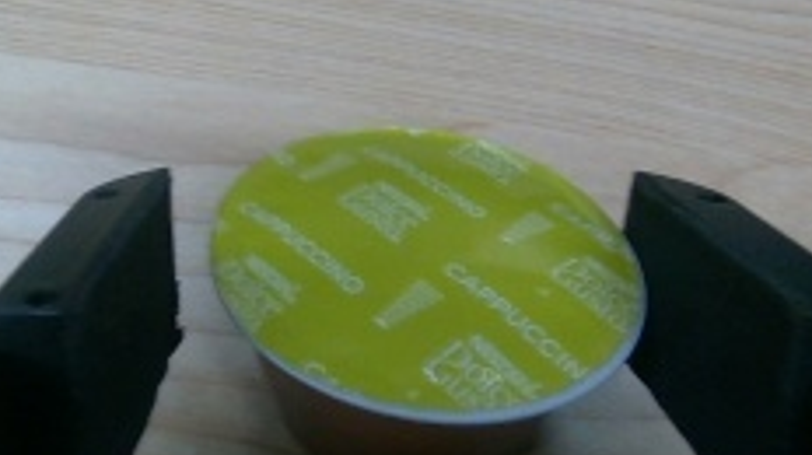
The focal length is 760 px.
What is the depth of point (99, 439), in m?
0.074
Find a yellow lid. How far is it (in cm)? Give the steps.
Location: (428, 274)
Endpoints: (215, 276), (638, 276)
Size in the image = 638 - 215 = 423 px
Actual size: about 4.6 cm
Distance from the camera = focal length * actual size / size in the image = 760 * 4.6 / 423 = 8.3 cm
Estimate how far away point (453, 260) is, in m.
0.081
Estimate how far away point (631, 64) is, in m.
0.154
